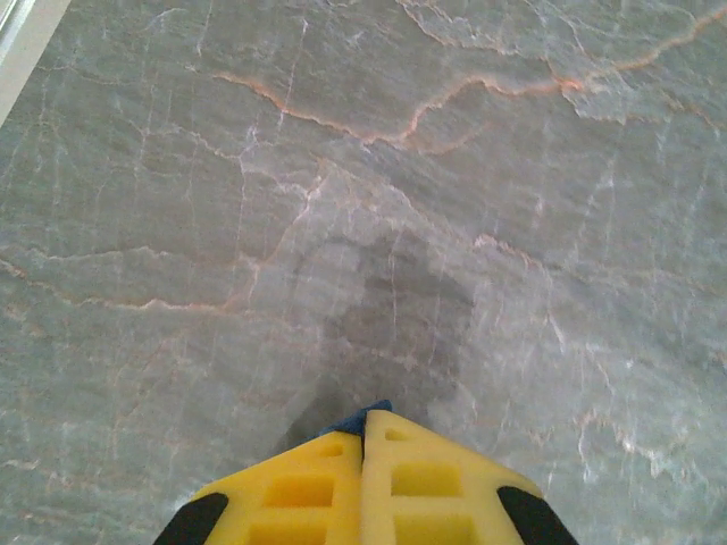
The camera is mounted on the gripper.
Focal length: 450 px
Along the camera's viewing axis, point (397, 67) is 17.3 cm out.
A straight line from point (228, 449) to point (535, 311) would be 13.5 cm long.
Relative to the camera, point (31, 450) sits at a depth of 18.9 cm.
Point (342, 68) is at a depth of 17.4 cm.
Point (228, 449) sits 18.2 cm from the camera.
